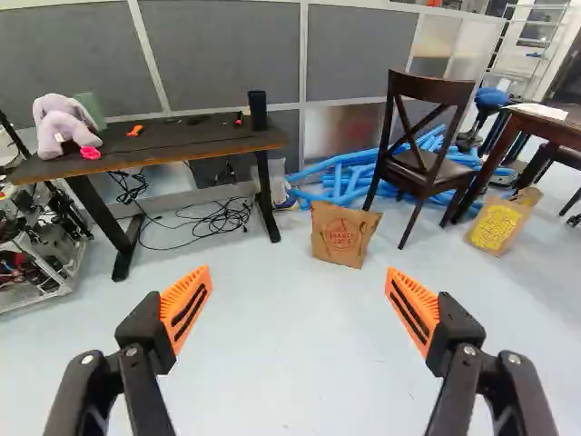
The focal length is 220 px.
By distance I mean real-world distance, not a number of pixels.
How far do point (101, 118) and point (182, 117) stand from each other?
37.7 centimetres

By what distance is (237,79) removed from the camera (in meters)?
1.283

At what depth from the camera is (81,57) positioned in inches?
39.84

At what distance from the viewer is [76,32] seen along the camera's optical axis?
3.100ft

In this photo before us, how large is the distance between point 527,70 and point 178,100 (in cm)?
701.1

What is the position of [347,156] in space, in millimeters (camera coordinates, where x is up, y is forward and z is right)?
(586, 1828, 407)

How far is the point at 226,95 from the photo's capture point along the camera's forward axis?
51.98 inches

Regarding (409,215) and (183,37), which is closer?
(183,37)

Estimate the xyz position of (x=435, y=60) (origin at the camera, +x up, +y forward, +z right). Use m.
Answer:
(1.250, 1.618, 1.028)

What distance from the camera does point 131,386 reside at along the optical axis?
0.295 feet

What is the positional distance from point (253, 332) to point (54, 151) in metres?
1.072

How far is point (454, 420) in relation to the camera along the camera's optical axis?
7.9 cm

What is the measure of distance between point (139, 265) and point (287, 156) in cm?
121.1

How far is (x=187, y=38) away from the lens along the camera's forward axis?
110.2 centimetres

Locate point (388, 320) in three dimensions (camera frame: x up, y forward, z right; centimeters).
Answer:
(-43.7, 101.8, 42.2)

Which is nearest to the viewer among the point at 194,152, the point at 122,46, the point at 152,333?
the point at 152,333

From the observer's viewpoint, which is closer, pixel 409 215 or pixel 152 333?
pixel 152 333

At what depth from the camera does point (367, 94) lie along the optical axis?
1608mm

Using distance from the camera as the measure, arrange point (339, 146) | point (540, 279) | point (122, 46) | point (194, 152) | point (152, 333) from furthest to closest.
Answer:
point (339, 146) > point (540, 279) > point (122, 46) > point (194, 152) > point (152, 333)

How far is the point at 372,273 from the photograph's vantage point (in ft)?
3.993

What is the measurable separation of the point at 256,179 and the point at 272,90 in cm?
57.8

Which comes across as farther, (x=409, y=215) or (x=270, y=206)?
(x=409, y=215)

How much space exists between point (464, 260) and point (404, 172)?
65.7cm
